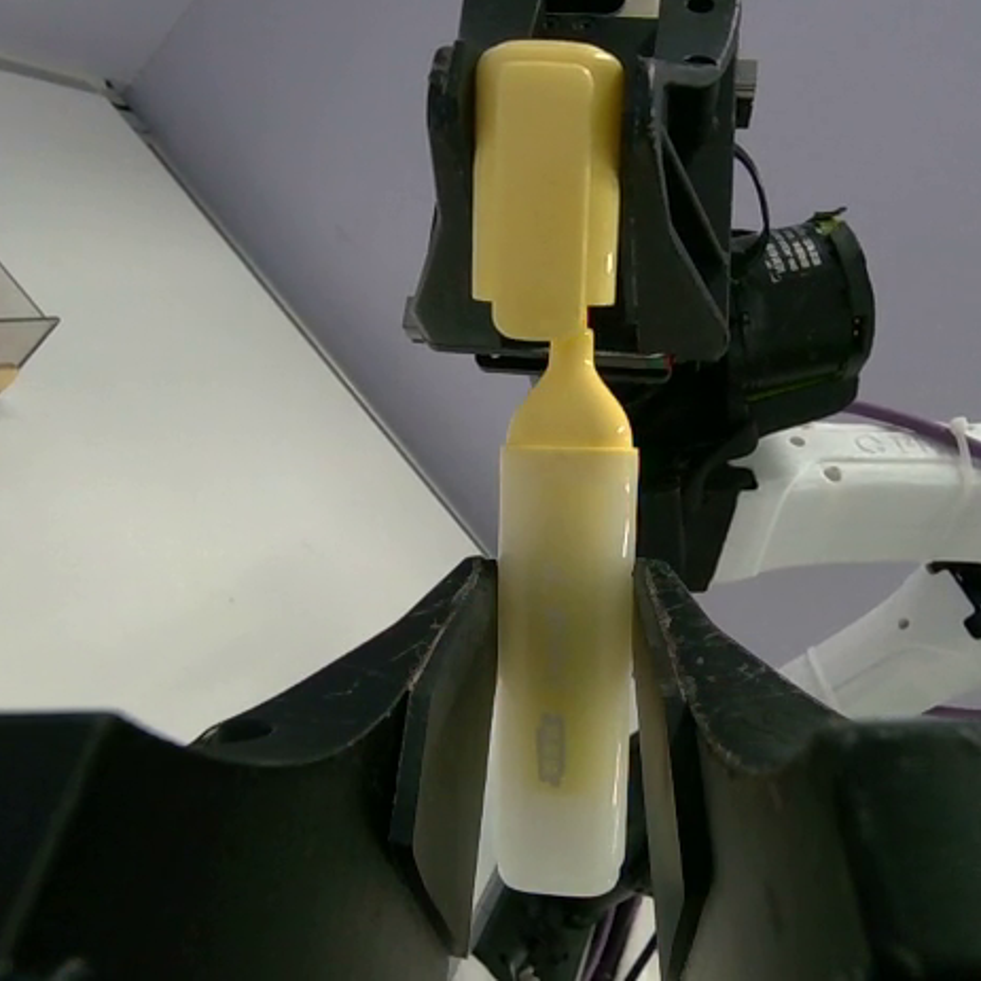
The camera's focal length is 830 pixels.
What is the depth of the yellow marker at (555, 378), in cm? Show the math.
Actual size ≈ 14.3 cm
Edge pixels: (542, 40), (575, 894)
Size in pixels = √((575 − 542)² + (894 − 40)²) = 855 px
Distance = focal length × actual size / size in pixels = 830 × 14.3 / 855 = 13.9 cm
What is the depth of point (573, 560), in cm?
13.9
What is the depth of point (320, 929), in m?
0.06
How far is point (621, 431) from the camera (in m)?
0.14
